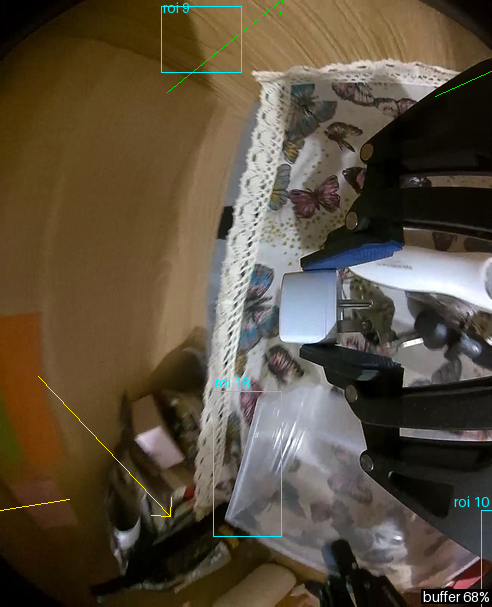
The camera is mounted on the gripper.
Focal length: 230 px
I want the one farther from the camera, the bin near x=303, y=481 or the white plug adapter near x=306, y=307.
The bin sits farther back.
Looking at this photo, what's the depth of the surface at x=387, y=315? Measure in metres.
It's about 0.164 metres away.
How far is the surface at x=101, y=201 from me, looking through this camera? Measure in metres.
It's roughly 0.184 metres from the lens.
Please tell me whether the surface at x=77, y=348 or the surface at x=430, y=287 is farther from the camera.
The surface at x=77, y=348.
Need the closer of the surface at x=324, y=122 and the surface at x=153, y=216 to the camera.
The surface at x=324, y=122 is the nearer one.
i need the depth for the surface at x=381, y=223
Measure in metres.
0.065 metres from the camera.
